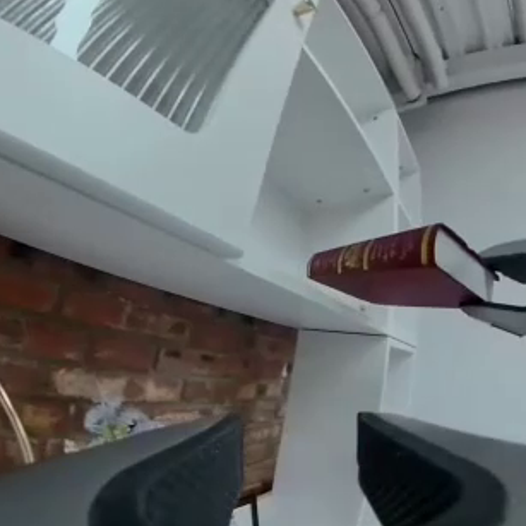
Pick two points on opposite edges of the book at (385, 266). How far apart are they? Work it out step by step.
True span ~ 22.5 cm
Edge pixels: (309, 266), (484, 266)
Apparent span = 484 - 309 = 175 px
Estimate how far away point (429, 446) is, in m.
0.063
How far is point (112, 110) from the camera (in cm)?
10.1
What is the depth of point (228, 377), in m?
0.555
